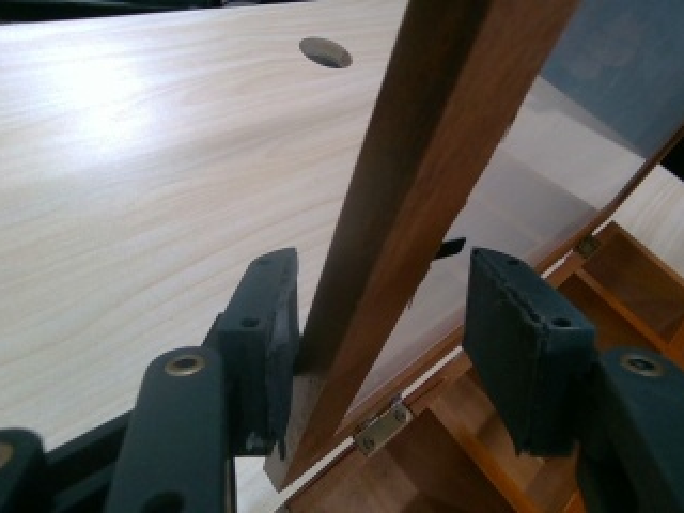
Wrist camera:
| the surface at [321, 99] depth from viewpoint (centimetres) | 37.0 |
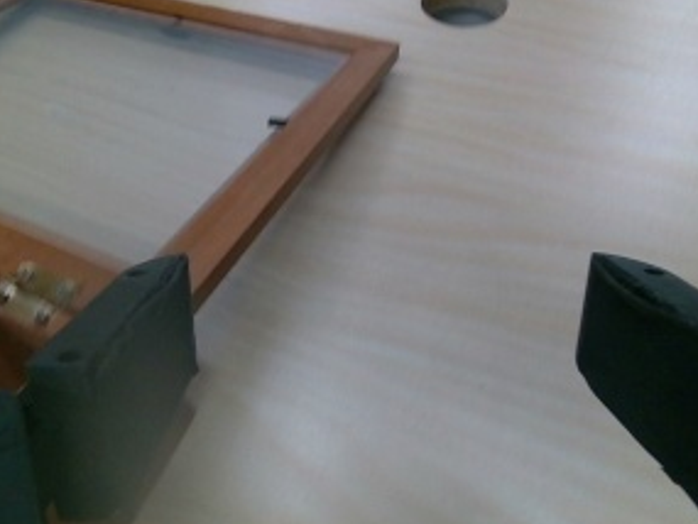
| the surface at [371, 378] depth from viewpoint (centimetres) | 18.5 |
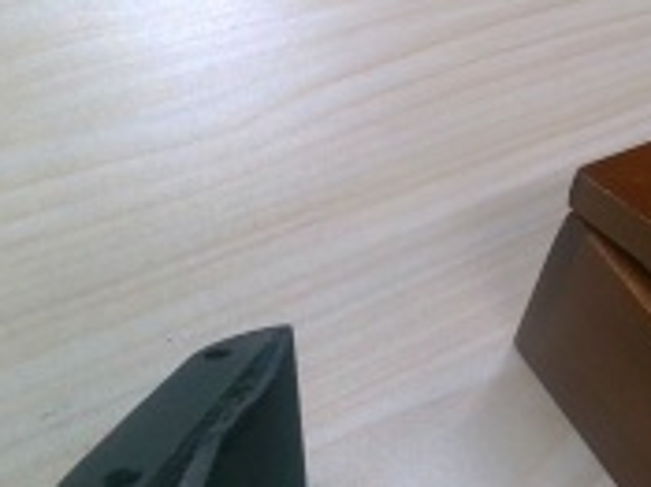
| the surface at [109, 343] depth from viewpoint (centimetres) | 20.0 |
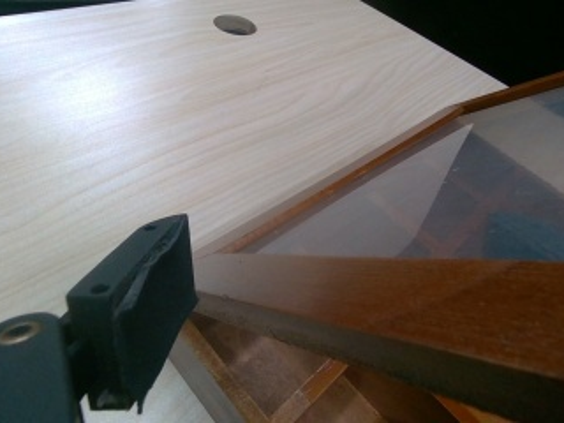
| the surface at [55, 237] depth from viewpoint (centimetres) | 22.7 |
